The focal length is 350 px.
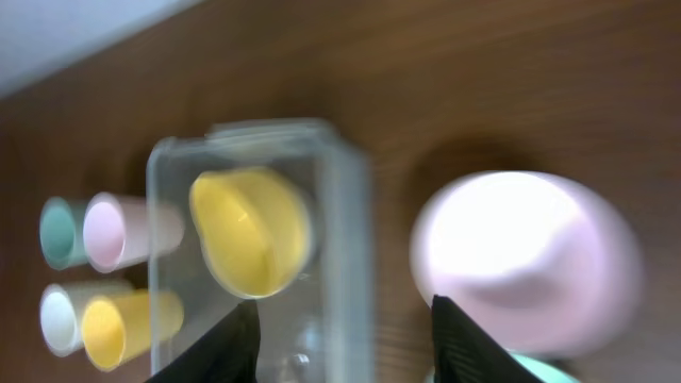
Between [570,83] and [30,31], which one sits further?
[30,31]

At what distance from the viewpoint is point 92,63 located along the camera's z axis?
0.542m

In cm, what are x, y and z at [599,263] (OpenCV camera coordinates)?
(18.8, 5.2, 24.4)

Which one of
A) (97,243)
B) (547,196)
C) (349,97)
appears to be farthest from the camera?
(97,243)

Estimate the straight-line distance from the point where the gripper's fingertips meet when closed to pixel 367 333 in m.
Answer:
0.251

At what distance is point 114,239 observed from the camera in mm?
396

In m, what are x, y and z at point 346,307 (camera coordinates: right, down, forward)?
(0.008, 0.105, 0.309)

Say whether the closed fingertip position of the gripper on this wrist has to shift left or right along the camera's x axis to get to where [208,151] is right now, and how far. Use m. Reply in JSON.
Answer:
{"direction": "left", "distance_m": 0.116}

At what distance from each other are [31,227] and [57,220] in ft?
0.886

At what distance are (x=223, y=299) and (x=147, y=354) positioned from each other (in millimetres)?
188

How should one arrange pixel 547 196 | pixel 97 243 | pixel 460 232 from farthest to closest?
pixel 97 243 → pixel 460 232 → pixel 547 196

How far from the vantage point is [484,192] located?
0.269 m

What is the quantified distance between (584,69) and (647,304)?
0.170 metres

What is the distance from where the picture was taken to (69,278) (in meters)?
0.560

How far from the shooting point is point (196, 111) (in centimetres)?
43.3

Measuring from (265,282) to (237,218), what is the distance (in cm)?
6.5

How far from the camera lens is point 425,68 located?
30.4 cm

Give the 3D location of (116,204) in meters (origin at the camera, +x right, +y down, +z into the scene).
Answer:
(-0.240, 0.016, 0.373)

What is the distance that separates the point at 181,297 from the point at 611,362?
0.363 meters

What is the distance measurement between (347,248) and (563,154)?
0.191 metres

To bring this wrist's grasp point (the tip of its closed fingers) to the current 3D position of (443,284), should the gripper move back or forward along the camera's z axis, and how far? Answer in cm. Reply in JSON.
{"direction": "forward", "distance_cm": 18.6}

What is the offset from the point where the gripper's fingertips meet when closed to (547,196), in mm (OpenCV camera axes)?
(156, -30, 159)

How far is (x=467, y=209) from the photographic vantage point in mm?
280

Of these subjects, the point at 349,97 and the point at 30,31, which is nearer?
the point at 349,97

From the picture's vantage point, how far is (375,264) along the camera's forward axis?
0.321 m

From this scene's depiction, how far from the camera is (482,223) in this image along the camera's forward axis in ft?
0.915
